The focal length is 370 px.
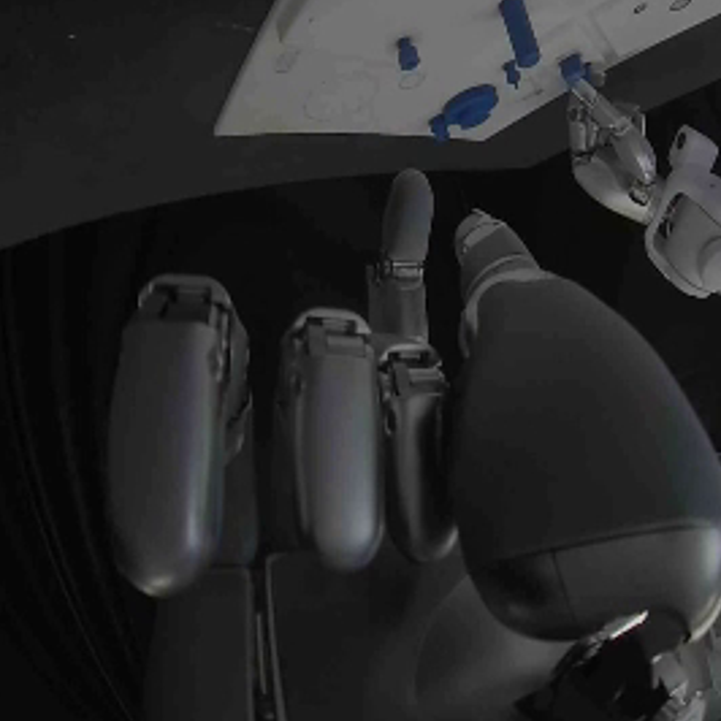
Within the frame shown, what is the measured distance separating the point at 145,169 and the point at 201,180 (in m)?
0.063

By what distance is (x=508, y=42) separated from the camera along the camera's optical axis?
0.212 metres

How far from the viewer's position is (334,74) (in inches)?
8.83

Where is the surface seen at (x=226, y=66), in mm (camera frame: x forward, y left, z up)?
(190, 90, 138)

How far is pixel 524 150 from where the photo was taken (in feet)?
1.937

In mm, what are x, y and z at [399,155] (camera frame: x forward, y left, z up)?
(433, -44, 207)

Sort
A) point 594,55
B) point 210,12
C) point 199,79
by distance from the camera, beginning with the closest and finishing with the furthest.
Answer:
point 210,12
point 199,79
point 594,55

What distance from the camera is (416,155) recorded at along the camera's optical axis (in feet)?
1.472

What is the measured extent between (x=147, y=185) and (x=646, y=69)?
59.6cm

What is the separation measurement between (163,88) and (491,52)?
9.26 inches

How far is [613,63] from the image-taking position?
0.280 m

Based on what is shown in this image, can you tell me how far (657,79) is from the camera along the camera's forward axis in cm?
36.1

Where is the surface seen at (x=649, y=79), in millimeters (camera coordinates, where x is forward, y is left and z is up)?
(357, -419, 334)

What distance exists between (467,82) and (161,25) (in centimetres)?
25.1

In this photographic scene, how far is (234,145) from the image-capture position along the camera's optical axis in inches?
11.02

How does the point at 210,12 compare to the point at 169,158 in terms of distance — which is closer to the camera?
the point at 210,12

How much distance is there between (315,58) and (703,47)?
51.6 cm

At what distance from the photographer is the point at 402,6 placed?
0.156 metres

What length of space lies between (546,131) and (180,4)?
57.6 centimetres

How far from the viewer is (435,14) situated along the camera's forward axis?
168mm

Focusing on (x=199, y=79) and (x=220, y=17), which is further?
(x=199, y=79)

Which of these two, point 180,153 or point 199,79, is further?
point 180,153

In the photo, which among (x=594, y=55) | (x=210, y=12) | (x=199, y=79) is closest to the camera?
(x=210, y=12)
